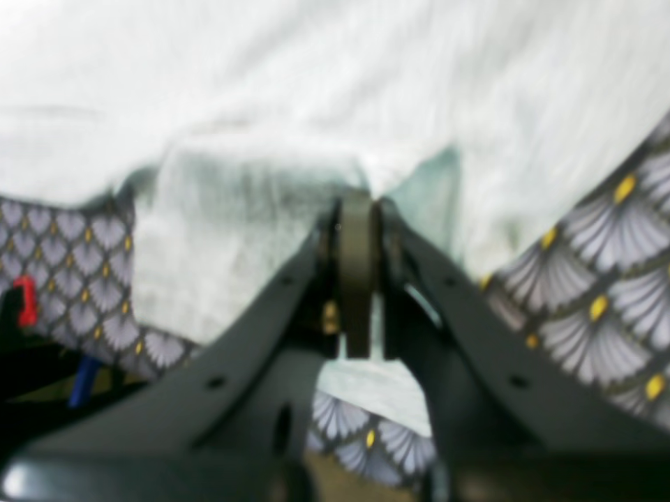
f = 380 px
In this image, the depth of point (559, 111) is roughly 0.121 m.
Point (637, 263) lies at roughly 0.114 m from the camera.
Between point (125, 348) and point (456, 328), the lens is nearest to point (456, 328).
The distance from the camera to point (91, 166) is 0.245 m.
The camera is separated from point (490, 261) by 0.134 m.
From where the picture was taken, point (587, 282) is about 0.121 m away.
